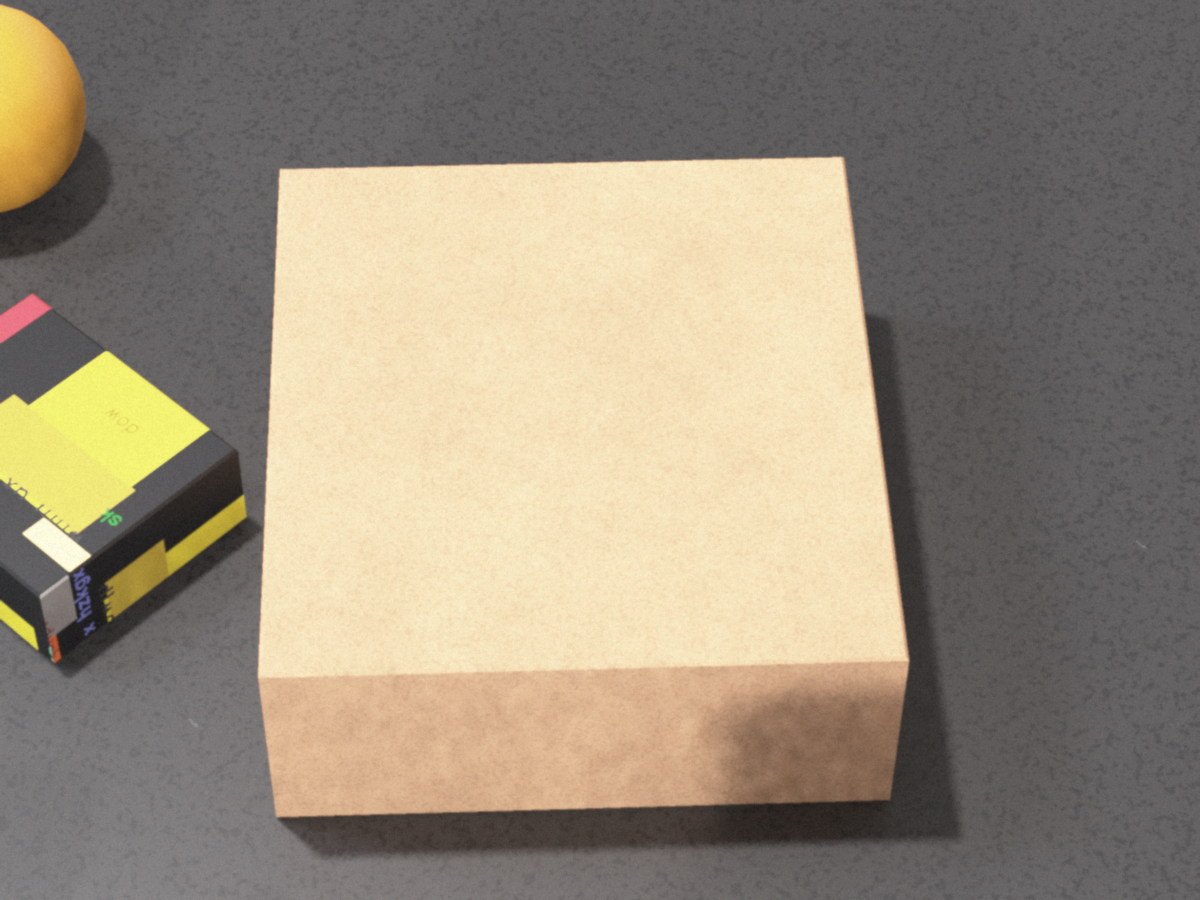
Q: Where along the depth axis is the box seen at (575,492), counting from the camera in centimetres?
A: 75.9
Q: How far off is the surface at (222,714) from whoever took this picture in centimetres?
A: 78.8
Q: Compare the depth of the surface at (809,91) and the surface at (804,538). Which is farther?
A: surface at (809,91)
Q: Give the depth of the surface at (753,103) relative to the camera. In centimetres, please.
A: 93.9
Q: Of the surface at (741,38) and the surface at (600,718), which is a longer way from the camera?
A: surface at (741,38)
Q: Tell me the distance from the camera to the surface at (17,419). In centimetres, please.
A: 81.5
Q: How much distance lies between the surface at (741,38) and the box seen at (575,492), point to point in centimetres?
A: 24.8
